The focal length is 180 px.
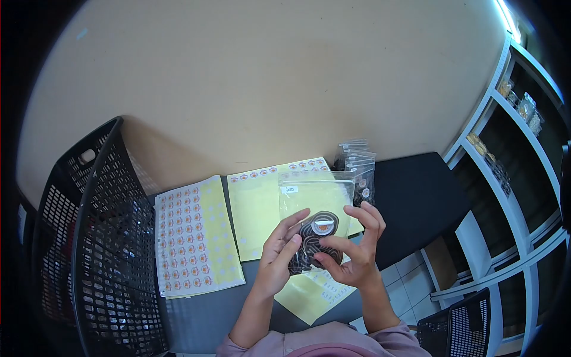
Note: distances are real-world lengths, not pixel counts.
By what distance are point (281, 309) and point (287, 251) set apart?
23.7 centimetres

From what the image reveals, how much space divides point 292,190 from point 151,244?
18.45 inches

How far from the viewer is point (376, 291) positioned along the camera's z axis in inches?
9.49

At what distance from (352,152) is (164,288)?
68.7 cm

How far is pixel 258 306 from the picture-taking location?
21.7 centimetres

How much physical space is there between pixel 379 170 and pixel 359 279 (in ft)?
2.11

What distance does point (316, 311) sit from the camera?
349mm

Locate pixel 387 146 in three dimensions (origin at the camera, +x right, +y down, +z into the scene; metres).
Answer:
(0.385, -0.175, 0.686)

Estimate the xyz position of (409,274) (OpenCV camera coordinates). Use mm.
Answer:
(971, 734, 1209)

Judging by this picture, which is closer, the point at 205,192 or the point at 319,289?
the point at 319,289

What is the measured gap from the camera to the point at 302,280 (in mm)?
391

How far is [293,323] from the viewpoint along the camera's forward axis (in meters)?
0.32

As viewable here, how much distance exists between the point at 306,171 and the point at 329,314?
1.379 feet

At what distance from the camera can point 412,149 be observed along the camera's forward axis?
0.75 meters

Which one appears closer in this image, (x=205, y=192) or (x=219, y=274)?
(x=219, y=274)

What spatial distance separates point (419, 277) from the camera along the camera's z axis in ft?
3.87

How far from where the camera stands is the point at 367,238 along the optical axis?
0.21 m

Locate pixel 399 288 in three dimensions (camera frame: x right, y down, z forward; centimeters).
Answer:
(85.3, 82.2, 115.1)

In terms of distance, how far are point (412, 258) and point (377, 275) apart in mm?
1409

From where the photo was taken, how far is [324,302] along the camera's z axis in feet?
1.20
